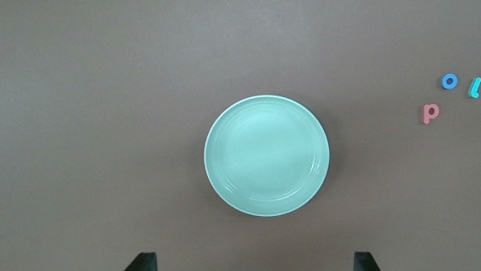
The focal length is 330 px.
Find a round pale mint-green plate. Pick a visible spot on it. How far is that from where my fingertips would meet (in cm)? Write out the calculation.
Where the fingertips would meet: at (256, 259), depth ≈ 16.4 cm
Round pale mint-green plate: at (266, 149), depth ≈ 54.7 cm
Forward = object depth - fingertip depth = 54.7 - 16.4 = 38.3 cm
Right of the fingertips ≈ -0.7 cm
Down from the fingertips ≈ -3.7 cm
Total distance = sqrt(forward^2 + right^2 + down^2) = sqrt(38.3^2 + (-0.7)^2 + (-3.7)^2) = 38.5 cm
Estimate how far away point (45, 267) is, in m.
0.576
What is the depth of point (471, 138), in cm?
55.9
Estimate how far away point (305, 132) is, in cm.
54.0
